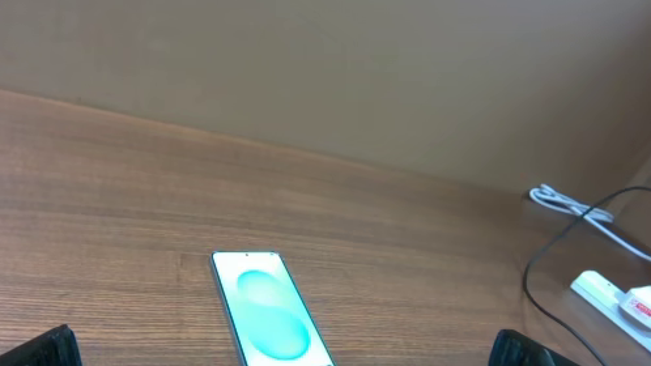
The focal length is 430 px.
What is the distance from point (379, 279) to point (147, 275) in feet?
0.773

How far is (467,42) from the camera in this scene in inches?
26.60

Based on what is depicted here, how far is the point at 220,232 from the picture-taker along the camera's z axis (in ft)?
1.363

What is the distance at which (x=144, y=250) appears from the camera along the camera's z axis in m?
0.353

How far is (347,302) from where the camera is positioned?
0.397m

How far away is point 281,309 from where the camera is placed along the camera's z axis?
34.4 cm

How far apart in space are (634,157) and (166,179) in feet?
3.182

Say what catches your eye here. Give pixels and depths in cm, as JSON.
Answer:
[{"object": "plain tan wall", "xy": [263, 42], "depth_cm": 57.4}]

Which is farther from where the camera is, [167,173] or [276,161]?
[276,161]

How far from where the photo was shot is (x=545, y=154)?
2.838 feet

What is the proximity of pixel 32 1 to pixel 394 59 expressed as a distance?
476 mm

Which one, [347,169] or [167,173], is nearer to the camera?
[167,173]

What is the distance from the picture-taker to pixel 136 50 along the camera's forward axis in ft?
1.726

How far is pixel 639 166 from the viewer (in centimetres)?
96.9

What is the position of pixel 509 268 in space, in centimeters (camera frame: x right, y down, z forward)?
(24.7, 11.7, 58.9)

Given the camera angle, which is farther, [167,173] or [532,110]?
[532,110]

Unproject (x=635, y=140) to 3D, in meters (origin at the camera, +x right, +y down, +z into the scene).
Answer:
(0.638, -0.086, 0.926)

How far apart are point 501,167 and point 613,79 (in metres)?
0.245
